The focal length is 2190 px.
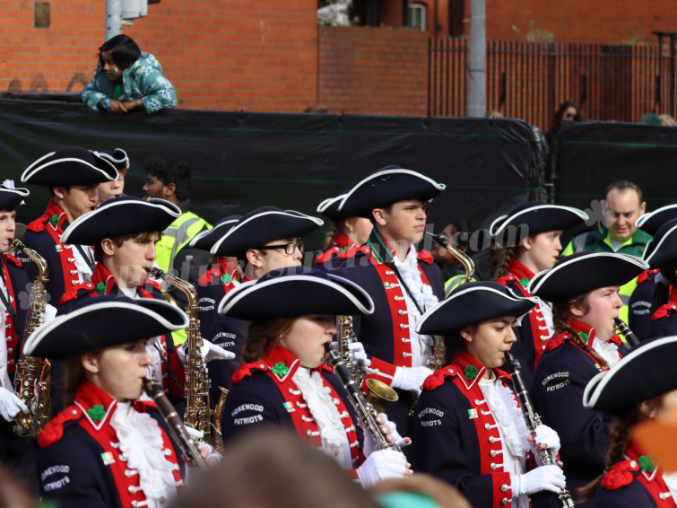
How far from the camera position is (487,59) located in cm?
4045

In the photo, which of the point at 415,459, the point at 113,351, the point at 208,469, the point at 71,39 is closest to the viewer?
the point at 208,469

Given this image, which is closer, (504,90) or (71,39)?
(71,39)

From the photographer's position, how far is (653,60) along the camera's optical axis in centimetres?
4303

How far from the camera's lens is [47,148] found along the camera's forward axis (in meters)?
20.4

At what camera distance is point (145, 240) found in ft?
38.9

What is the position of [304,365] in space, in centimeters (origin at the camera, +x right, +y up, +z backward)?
(-15, -49, -969)

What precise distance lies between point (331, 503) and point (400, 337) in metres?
9.90

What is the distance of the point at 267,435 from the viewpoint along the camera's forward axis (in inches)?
129

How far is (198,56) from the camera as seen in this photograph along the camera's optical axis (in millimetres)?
32241

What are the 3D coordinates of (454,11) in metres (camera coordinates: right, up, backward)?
(2.52, 5.28, -47.67)

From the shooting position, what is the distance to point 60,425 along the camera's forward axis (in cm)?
821

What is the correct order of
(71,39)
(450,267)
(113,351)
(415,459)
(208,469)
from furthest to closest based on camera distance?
(71,39), (450,267), (415,459), (113,351), (208,469)

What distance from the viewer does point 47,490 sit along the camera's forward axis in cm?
806

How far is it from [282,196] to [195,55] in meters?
12.2

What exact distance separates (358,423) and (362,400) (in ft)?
1.15

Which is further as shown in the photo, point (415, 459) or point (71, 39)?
point (71, 39)

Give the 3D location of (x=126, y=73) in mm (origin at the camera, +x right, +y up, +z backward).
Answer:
(-1919, 1638, -19851)

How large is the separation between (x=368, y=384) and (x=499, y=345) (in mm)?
1500

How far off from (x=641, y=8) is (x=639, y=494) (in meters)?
42.9

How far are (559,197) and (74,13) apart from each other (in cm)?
1010

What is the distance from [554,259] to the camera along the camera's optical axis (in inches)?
588

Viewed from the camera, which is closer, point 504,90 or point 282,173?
point 282,173
